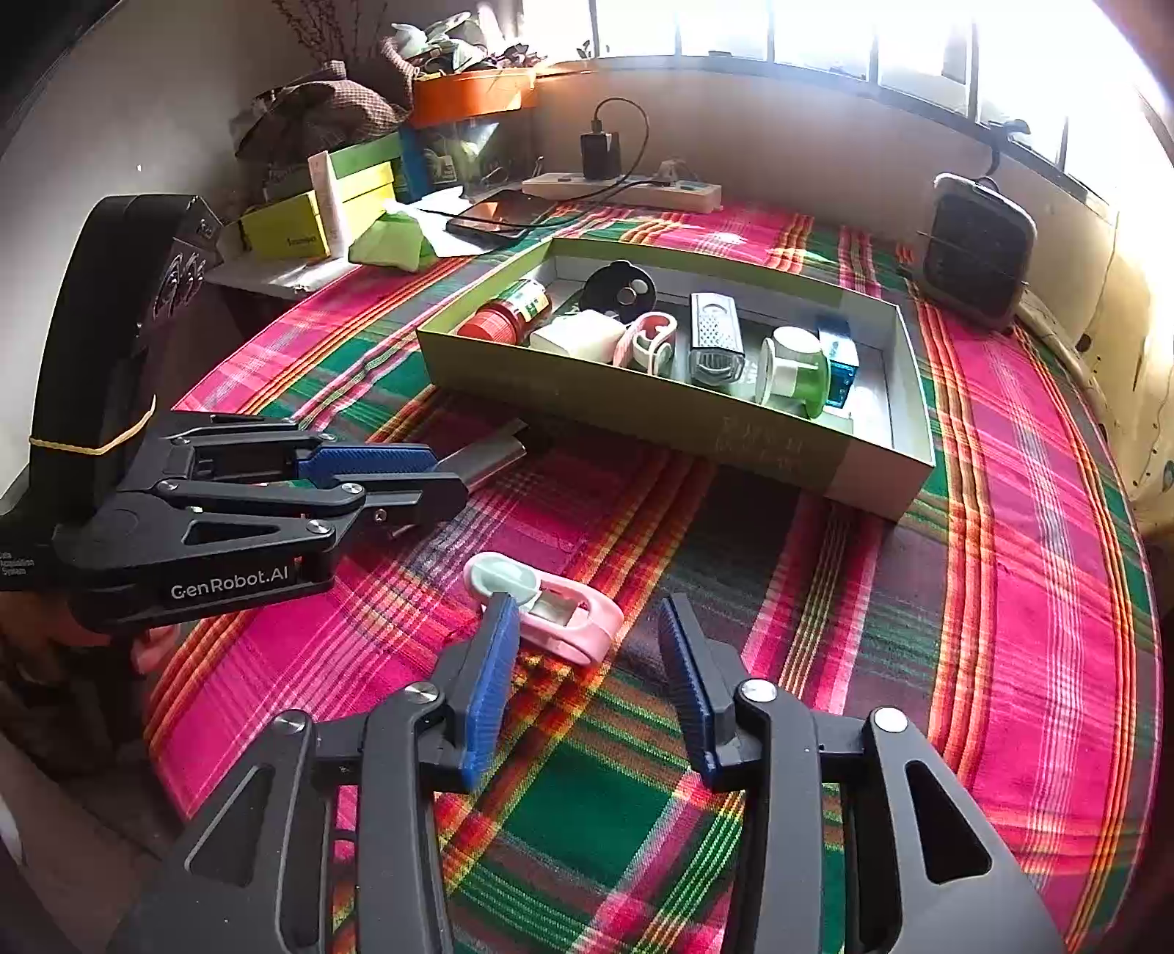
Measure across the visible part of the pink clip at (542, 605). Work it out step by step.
True size ≈ 4.8 cm
Edge pixels: (465, 567), (612, 640)
Size in pixels = √((612 - 465)² + (640 - 567)²) = 164 px
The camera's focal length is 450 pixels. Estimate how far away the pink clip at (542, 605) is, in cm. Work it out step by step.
Distance from the camera = focal length · true size / size in pixels = 450 · 4.8 / 164 = 13.2 cm
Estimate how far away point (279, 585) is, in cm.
9.3
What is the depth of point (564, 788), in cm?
10.8
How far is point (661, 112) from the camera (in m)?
0.470
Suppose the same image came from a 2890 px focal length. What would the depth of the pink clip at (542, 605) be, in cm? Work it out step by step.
Distance from the camera = focal length · true size / size in pixels = 2890 · 4.8 / 164 = 84.6 cm
